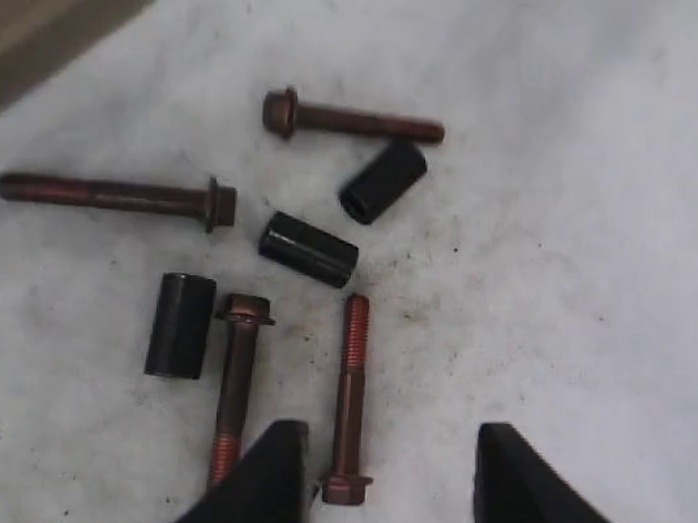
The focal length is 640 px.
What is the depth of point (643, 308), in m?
0.300
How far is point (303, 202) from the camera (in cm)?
25.2
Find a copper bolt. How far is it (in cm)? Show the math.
Pixel: (343, 488)
Edges: (344, 505), (369, 312)
Size in pixels = √((369 - 344)² + (505 - 312)²) = 195 px
True size ≈ 7.0 cm
Distance from the camera = focal length · true size / size in pixels = 640 · 7.0 / 195 = 23.0 cm
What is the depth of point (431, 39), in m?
0.284
